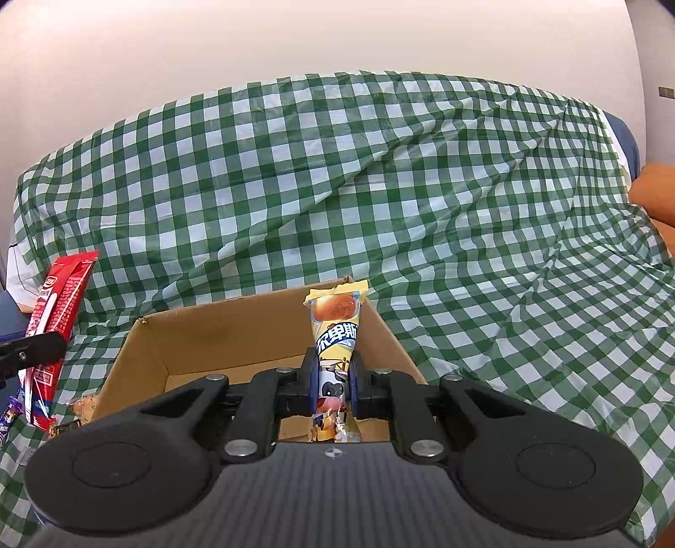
Q1. Point to an open brown cardboard box.
A1. (236, 333)

Q2. Where in the image do you see the slim yellow snack pouch, and how far from the camera (in cm)?
A2. (336, 333), 14.2 cm

